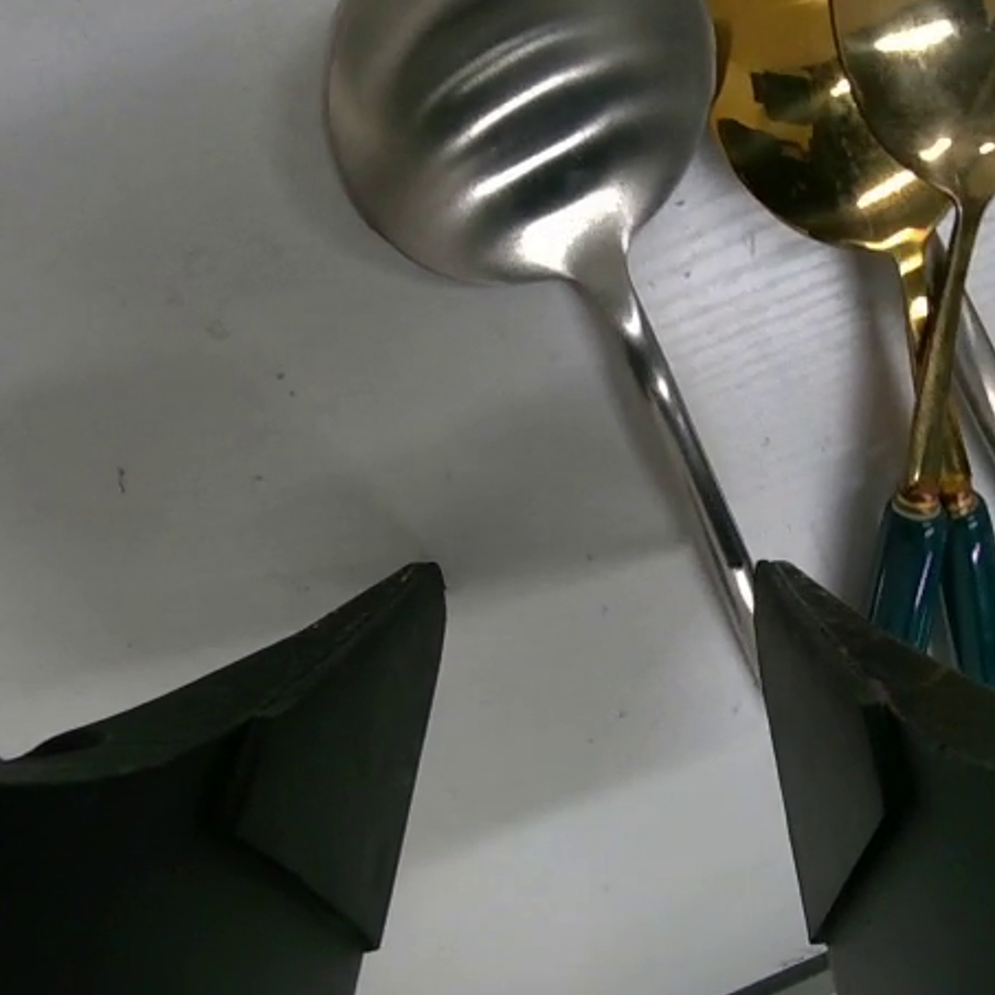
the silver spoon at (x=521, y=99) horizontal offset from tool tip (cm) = left: 0.6
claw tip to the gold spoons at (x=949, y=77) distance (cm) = 9.3
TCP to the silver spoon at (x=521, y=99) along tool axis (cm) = 1.8
